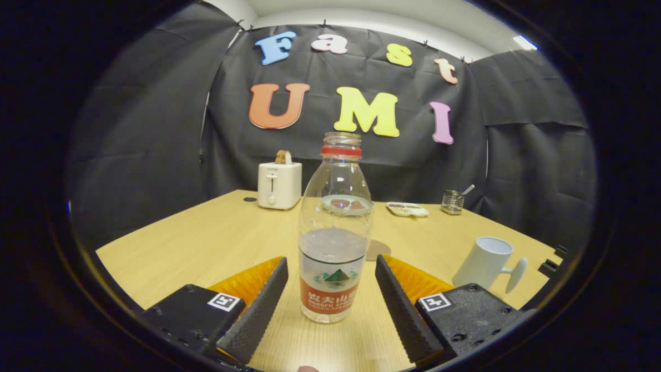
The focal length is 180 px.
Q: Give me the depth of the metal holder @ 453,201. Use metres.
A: Somewhere near 0.652 meters.
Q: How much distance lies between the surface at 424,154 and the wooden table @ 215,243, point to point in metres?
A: 1.002 meters
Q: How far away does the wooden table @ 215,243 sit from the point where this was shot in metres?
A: Estimated at 0.308 meters.
